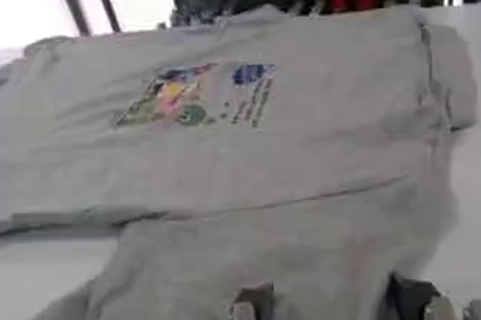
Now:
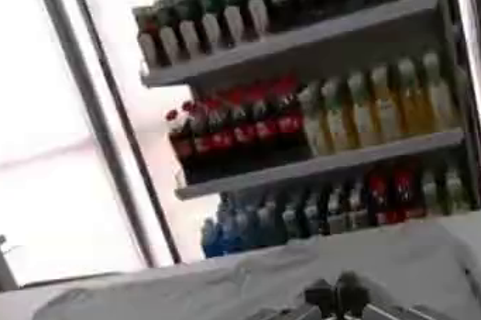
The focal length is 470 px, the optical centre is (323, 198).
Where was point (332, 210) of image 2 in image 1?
hidden
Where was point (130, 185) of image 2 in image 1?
out of view
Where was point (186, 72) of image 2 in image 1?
out of view
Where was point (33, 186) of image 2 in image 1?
out of view
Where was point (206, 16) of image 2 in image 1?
out of view
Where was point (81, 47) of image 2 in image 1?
out of view
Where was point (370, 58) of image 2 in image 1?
out of view
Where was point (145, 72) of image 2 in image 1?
out of view
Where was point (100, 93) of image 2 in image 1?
out of view
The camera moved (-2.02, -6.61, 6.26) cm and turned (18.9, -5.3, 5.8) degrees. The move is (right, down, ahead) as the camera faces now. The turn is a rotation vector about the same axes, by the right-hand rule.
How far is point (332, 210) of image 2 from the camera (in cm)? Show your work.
In image 1: hidden, so can't triangulate
Estimated depth ≈ 140.2 cm
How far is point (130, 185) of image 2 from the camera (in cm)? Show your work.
In image 1: out of view, so can't triangulate
Estimated depth ≈ 223.8 cm
